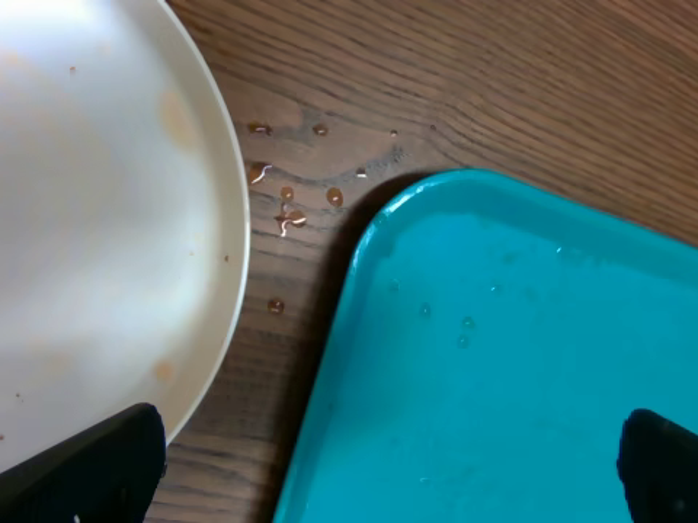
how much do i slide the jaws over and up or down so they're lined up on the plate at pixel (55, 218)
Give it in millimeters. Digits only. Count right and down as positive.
[-101, -22]
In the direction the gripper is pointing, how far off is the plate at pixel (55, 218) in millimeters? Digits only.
62
